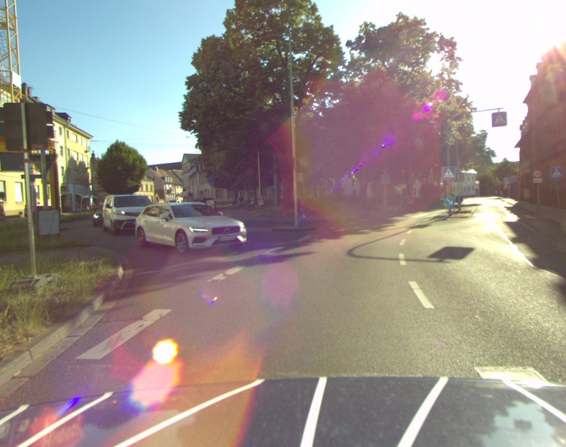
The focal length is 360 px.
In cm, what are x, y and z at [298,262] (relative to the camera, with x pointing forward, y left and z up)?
(905, -44, -95)

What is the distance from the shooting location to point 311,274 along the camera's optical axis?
24.4 feet

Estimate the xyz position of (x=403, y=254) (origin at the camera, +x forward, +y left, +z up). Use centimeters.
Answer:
(971, -340, -87)

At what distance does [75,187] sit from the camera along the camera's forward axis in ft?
210

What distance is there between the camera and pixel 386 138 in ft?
93.2

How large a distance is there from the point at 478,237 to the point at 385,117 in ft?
50.6

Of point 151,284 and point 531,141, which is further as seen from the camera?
point 531,141

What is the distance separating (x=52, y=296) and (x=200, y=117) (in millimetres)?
19471

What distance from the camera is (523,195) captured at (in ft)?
157

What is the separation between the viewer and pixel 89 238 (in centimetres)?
1685

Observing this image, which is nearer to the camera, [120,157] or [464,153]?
[464,153]

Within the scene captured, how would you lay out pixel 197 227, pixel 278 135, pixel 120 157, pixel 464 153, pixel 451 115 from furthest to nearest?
pixel 120 157, pixel 464 153, pixel 451 115, pixel 278 135, pixel 197 227

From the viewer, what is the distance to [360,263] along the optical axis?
8789 mm

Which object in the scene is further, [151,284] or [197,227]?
[197,227]

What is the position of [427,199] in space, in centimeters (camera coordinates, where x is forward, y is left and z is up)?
(4788, -2043, 327)

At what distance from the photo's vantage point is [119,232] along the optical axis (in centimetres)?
1676

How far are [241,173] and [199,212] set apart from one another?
1232 inches

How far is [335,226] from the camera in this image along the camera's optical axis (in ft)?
60.7

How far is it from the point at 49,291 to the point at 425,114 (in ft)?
78.7

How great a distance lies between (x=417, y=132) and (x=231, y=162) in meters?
20.5

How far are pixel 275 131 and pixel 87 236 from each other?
12253 mm

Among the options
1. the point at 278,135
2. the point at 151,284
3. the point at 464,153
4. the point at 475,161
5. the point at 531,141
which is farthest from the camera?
the point at 475,161

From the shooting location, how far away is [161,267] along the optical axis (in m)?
9.33
